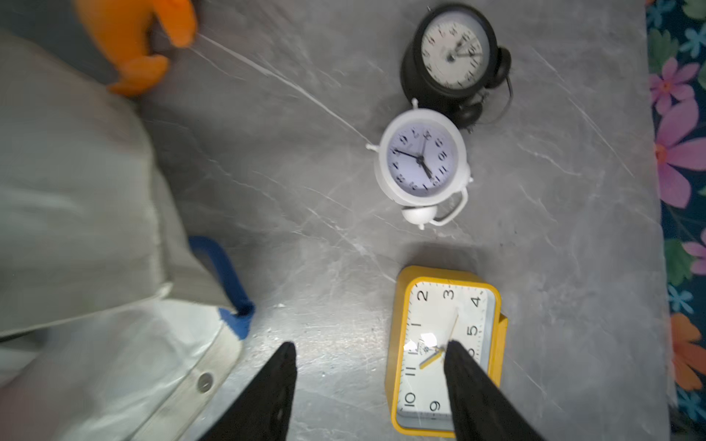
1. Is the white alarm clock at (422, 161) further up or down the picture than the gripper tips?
Up.
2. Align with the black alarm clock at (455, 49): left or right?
Right.
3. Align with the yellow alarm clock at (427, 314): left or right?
Right.
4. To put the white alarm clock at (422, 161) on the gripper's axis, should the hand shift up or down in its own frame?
Up.
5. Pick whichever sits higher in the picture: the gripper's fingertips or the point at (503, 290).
The point at (503, 290).
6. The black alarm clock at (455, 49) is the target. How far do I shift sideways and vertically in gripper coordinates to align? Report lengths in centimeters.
7.7 cm right / 11.1 cm up.
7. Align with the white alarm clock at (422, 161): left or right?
Right.
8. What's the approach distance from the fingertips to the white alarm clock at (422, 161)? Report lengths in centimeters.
About 16.4 cm.
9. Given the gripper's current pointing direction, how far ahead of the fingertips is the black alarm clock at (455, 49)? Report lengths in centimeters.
About 18.9 cm.
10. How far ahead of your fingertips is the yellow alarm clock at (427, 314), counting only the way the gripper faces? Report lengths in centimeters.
About 10.7 cm.
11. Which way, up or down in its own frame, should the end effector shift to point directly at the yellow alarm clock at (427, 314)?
Down.
